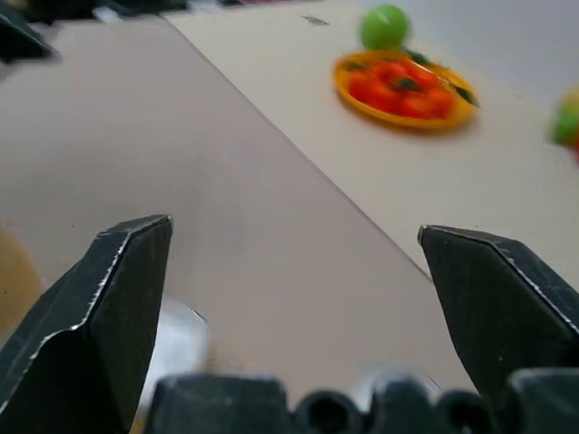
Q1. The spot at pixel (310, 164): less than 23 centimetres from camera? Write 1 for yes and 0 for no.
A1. 0

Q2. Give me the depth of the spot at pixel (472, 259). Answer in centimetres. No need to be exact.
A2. About 8 centimetres

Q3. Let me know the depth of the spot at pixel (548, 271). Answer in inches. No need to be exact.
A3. About 3 inches

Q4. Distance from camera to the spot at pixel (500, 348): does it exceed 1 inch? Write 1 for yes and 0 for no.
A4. 1

